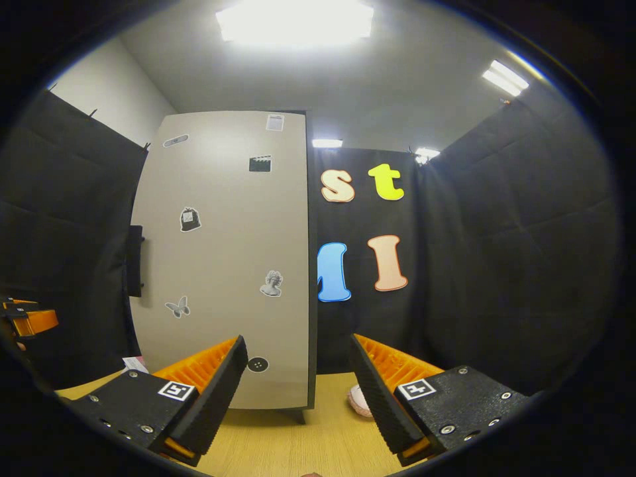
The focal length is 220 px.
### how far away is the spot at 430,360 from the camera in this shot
75 cm

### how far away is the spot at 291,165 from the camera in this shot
40 cm

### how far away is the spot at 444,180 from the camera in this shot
94 cm

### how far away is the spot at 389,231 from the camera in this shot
104 cm

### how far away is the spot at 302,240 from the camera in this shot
38 cm

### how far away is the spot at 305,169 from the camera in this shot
40 cm

